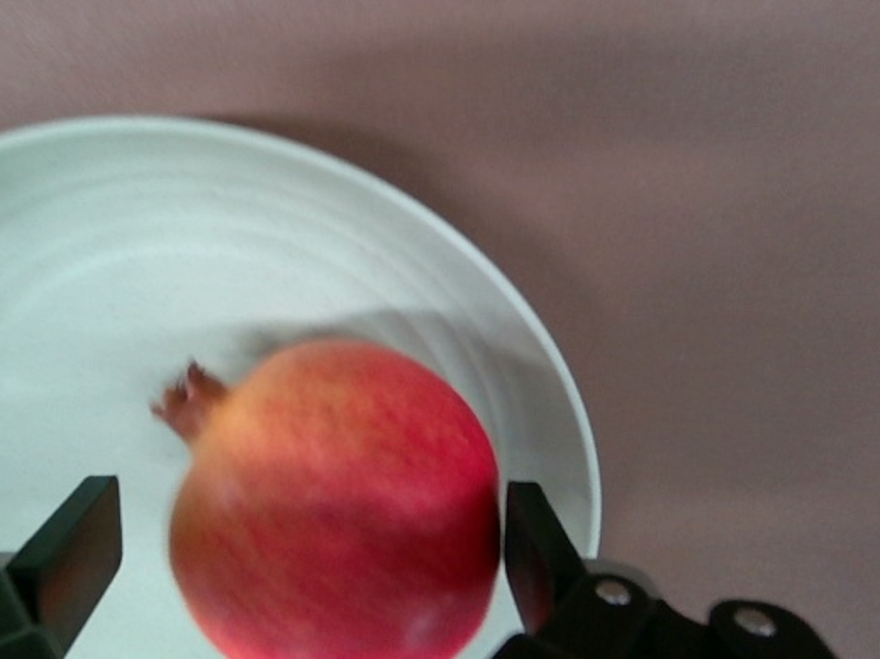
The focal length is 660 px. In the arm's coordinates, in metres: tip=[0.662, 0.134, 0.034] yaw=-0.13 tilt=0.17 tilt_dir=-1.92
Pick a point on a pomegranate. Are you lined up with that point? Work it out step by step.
Pomegranate: at (339, 498)
Going straight down, the gripper lands at: (318, 493)
Gap right in the picture ~ 0.008 m
Gap up in the picture ~ 0.021 m
Picture right, in the arm's axes = (cos(yaw), sin(yaw)) = (cos(-0.13), sin(-0.13)) = (0.992, -0.130)
Picture up, in the arm's axes = (-sin(yaw), cos(yaw)) = (0.130, 0.992)
Move = gap right * picture right + gap up * picture up = 0.008 * (0.992, -0.130) + 0.021 * (0.130, 0.992) = (0.011, 0.020) m
Target = tip + move = (0.662, 0.134) + (0.011, 0.020) = (0.673, 0.154) m
Length of the move = sqrt(0.011**2 + 0.020**2) = 0.023 m
Lined up (within 0.02 m)? 0.023 >= 0.02, so no
